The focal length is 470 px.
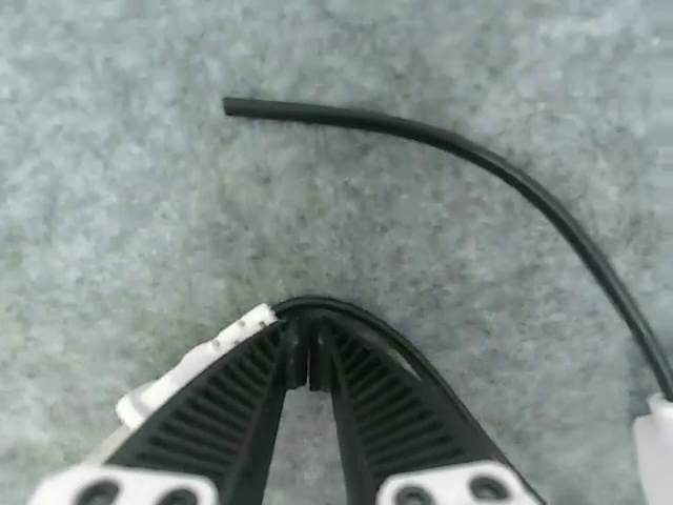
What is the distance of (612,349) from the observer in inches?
4.73

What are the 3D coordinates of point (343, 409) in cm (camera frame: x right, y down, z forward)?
(-0.1, 3.2, 9.6)

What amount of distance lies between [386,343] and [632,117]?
0.081 m

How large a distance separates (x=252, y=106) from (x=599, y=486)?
0.431ft

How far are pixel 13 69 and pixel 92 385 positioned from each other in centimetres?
8.3

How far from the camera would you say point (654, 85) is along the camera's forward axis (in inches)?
4.46

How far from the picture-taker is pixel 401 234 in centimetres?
11.9

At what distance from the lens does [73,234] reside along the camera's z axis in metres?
0.121

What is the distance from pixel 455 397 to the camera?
12.2 centimetres

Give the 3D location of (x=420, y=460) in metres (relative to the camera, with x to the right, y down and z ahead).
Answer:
(0.013, 0.036, 0.082)

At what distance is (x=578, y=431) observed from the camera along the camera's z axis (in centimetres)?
12.3

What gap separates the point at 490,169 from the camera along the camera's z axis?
0.116 meters

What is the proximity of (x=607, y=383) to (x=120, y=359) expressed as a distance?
12.5 centimetres

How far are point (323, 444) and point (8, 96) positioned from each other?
0.393 feet

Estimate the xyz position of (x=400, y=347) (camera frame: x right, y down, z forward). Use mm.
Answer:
(14, 24, 122)

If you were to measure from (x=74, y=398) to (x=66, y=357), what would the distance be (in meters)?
0.011

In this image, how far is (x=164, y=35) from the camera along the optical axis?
11.6 centimetres

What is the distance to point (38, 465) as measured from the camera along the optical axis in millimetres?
128
